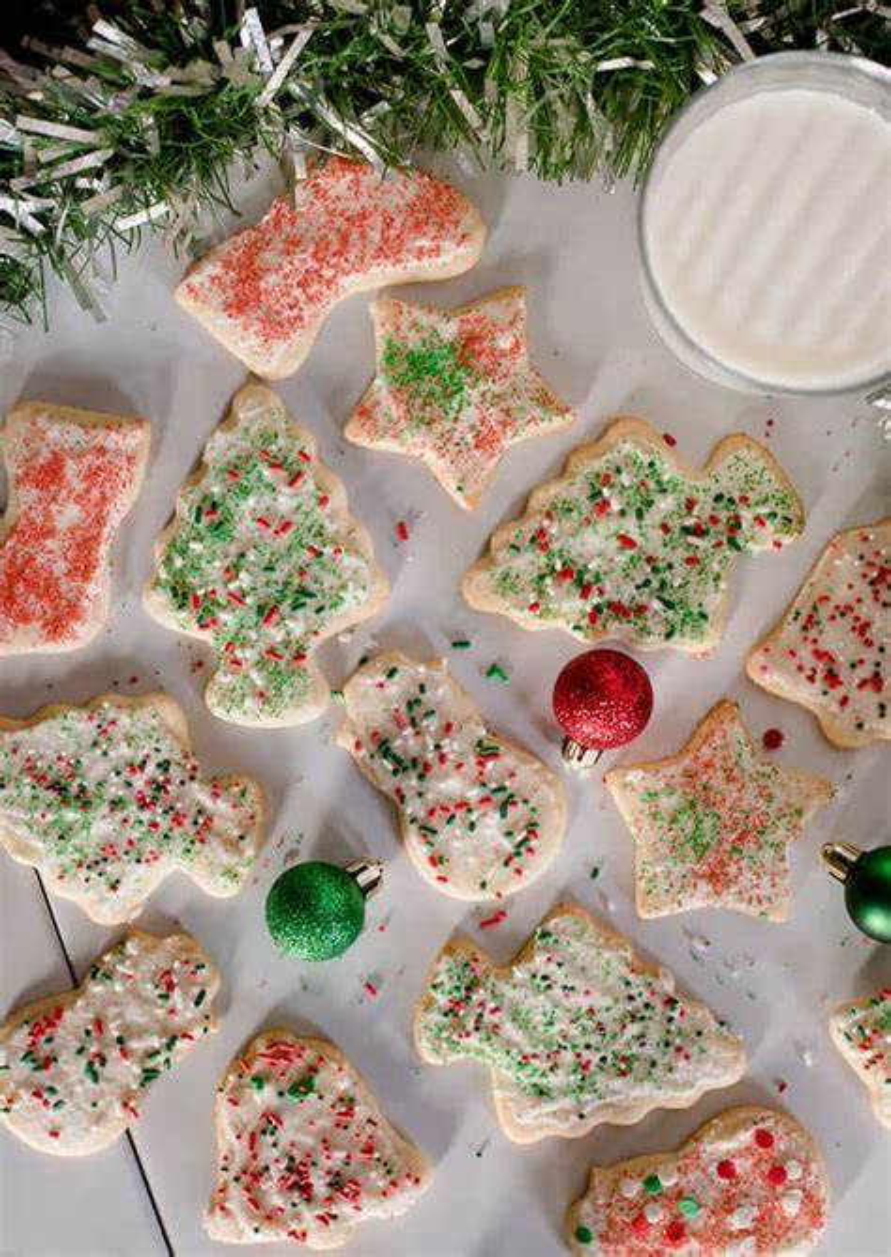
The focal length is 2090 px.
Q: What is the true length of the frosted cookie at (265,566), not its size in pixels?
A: about 92 mm
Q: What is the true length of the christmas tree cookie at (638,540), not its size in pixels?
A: about 93 mm
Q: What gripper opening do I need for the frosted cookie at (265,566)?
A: about 58 mm
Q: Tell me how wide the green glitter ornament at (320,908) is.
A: about 25 mm
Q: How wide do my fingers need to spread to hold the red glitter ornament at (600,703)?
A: about 25 mm
